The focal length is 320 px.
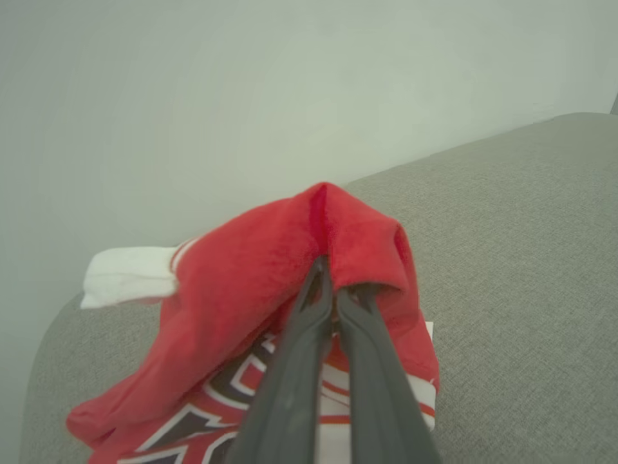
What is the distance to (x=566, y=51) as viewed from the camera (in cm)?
53.9

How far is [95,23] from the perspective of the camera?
0.944 ft

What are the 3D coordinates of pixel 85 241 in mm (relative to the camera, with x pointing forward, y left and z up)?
(365, 239, -11)

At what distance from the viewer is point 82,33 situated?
28.7 centimetres

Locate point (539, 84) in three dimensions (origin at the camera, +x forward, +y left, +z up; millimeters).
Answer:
(553, -432, 279)

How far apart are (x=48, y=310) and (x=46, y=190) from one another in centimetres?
14.6

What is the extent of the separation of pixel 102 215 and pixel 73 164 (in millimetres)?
58

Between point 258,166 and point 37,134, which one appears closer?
point 37,134

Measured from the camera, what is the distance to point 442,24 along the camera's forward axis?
0.41 metres

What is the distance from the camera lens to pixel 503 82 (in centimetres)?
50.9

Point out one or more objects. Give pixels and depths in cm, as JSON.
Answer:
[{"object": "seat", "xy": [579, 258], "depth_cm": 22.4}]

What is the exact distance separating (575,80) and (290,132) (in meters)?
0.64

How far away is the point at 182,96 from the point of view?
34.1 cm

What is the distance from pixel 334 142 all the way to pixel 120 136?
0.24m

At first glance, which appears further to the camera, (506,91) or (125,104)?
(506,91)

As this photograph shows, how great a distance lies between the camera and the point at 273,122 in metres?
0.39

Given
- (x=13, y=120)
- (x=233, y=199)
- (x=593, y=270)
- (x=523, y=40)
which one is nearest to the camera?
(x=593, y=270)

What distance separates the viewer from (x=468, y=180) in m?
0.35
